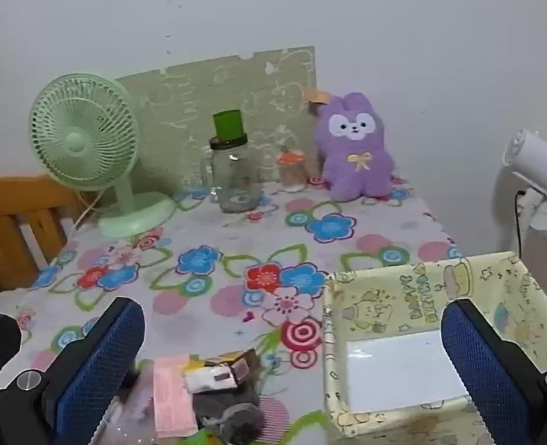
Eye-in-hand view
Between the surface at (129, 107) and the surface at (233, 202), what's closest to the camera?
1: the surface at (233, 202)
2: the surface at (129, 107)
2: the surface at (129, 107)
Of the two, the surface at (257, 116) and the surface at (201, 422), which one is farther back?
1: the surface at (201, 422)
2: the surface at (257, 116)
2: the surface at (257, 116)
When you look at this photo, can you tell me which of the two, the surface at (429, 383) or the surface at (92, 414), is positioned farther away from the camera that took it?
1: the surface at (429, 383)
2: the surface at (92, 414)
1: the surface at (429, 383)
Report the depth value at the surface at (520, 213).
1: 85 mm
2: 342 mm
3: 171 mm
4: 685 mm
4: 685 mm
I'd like to know the distance between the surface at (520, 213) and the surface at (201, 422).
1: 2027 mm
2: 752 mm
3: 3328 mm
4: 1234 mm
2: 752 mm
